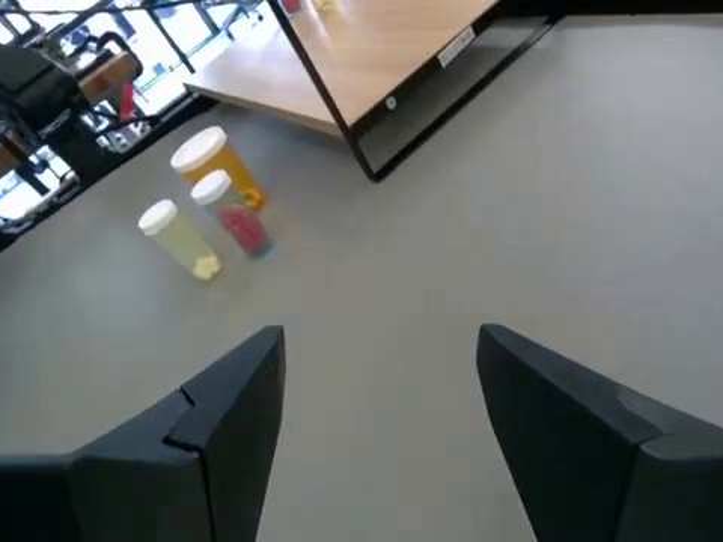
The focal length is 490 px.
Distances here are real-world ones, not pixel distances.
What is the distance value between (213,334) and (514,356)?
230 mm

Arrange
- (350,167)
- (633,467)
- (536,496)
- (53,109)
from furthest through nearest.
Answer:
(53,109)
(350,167)
(536,496)
(633,467)

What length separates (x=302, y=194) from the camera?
13.90 inches

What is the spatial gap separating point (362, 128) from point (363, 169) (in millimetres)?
27

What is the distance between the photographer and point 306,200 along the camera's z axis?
345 millimetres

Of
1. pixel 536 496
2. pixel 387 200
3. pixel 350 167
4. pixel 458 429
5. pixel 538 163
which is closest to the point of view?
pixel 536 496

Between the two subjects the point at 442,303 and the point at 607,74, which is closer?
the point at 442,303

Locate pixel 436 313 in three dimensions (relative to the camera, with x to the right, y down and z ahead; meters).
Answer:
(0.033, 0.019, 0.223)

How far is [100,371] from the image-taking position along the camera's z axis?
0.319 m

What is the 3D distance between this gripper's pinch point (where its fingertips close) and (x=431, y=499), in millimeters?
84

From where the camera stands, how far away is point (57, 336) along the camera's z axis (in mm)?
371

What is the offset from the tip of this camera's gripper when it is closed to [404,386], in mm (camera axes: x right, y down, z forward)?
(8, 28, 97)

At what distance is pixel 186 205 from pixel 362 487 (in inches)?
12.24

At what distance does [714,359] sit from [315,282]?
18.5 centimetres

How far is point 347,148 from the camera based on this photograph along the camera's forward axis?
1.207 feet

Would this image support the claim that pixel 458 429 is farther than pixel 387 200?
No

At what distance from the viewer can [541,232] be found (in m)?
0.226

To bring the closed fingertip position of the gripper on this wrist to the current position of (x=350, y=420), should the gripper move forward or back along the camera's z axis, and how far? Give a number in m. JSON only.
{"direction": "forward", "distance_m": 0.098}

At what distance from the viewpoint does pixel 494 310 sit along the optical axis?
0.209 metres

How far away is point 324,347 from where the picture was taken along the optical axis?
24.3cm

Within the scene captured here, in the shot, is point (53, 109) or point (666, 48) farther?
point (53, 109)

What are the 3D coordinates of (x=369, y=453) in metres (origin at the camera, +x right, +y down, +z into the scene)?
(0.003, 0.070, 0.192)

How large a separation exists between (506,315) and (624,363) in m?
0.048

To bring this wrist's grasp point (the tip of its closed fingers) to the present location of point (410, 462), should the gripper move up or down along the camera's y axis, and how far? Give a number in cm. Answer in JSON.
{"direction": "down", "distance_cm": 5.0}

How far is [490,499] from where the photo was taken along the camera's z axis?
15.9 cm

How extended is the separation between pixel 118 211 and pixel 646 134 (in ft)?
1.449

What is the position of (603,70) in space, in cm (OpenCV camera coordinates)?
(13.6, -11.3, 28.2)
